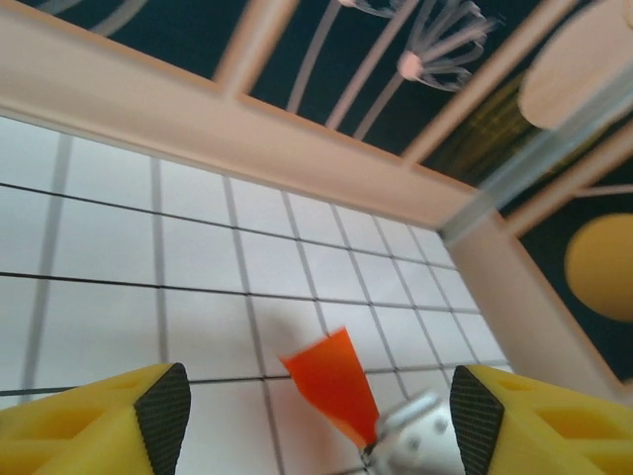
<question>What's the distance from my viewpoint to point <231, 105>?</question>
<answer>0.521 m</answer>
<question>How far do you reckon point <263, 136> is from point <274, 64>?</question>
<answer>0.110 m</answer>
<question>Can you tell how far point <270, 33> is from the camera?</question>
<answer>0.461 m</answer>
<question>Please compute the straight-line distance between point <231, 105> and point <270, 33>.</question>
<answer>0.106 m</answer>
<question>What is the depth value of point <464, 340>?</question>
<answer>0.652 m</answer>
